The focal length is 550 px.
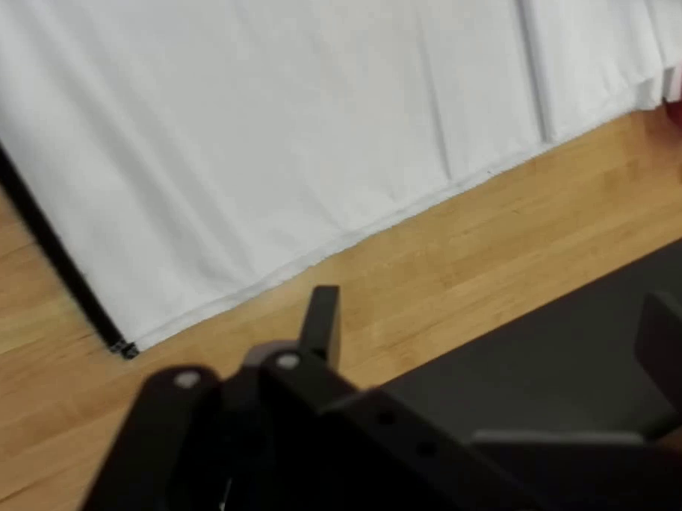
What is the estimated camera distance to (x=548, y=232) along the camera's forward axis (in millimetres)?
501

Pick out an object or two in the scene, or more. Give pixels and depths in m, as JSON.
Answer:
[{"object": "cloth", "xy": [138, 325], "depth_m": 0.393}]

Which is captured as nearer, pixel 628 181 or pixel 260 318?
pixel 260 318

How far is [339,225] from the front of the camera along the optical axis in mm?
416

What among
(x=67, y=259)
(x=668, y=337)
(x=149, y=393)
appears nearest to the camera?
(x=149, y=393)

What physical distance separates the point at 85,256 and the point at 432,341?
295 mm

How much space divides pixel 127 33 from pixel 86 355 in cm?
21.4

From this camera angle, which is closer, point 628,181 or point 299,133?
point 299,133

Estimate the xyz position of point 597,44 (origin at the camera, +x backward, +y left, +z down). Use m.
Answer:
(-0.429, -0.209, -0.173)

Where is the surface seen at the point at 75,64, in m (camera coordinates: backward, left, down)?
(-0.319, 0.146, -0.106)

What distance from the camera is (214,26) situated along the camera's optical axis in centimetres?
33.4

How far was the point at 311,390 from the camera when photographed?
10.4cm

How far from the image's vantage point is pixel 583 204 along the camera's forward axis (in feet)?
1.653

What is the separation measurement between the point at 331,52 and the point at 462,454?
1.072ft

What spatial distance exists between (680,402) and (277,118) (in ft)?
0.977

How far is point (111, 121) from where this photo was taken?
33.6cm

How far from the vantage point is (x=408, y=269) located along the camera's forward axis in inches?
18.17

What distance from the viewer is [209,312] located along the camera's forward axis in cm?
40.7
